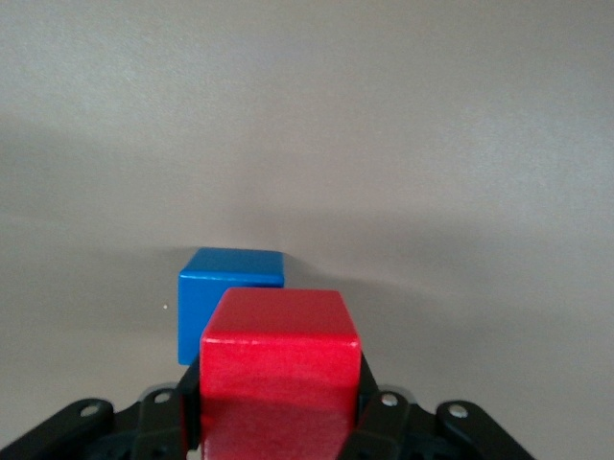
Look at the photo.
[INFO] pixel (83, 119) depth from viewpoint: 0.198 meters.
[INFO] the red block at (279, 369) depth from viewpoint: 0.117 meters.
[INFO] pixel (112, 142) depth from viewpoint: 0.202 meters.
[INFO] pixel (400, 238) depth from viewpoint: 0.224 meters.
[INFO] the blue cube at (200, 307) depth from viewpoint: 0.176 meters.
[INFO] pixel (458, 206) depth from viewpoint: 0.223 meters.
